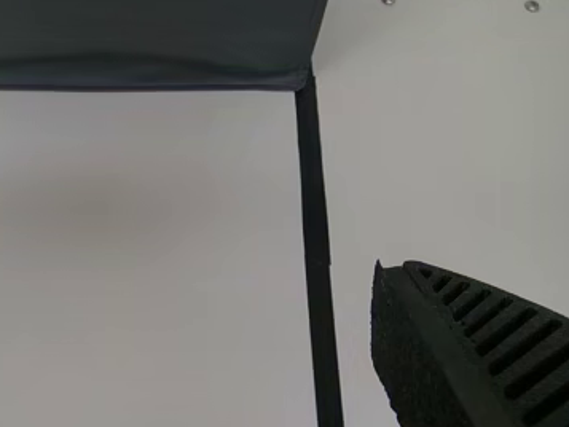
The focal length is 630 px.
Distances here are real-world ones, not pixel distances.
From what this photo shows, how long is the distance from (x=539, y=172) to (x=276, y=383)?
0.287m

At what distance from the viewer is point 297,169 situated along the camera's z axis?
51.1 centimetres

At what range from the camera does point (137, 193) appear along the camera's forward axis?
47.8 centimetres

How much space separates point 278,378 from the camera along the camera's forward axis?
429mm

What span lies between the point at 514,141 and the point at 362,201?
0.150 metres

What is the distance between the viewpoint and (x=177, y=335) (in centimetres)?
43.1

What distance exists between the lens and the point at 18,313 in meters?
0.420

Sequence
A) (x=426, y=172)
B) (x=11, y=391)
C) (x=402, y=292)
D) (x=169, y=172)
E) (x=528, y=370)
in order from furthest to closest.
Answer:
1. (x=426, y=172)
2. (x=169, y=172)
3. (x=11, y=391)
4. (x=402, y=292)
5. (x=528, y=370)

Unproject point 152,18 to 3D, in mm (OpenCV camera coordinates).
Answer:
(-97, -142, 453)

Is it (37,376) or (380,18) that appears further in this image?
(380,18)

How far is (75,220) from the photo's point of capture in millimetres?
460

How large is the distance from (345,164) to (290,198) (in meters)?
0.056

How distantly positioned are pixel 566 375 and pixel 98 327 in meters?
0.384

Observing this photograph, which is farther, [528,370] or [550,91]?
[550,91]

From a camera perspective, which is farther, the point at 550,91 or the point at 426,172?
the point at 550,91

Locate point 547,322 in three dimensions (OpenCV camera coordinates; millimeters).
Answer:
(37, 16, 93)

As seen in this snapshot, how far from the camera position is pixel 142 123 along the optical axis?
1.671 ft

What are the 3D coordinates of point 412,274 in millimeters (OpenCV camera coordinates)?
(22, 11, 111)

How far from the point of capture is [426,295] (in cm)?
10.5

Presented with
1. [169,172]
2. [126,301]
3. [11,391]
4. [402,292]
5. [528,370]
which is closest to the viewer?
[528,370]

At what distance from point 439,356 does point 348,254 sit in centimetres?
39.3

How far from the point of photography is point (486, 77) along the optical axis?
586 mm

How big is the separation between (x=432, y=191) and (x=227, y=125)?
0.175 meters
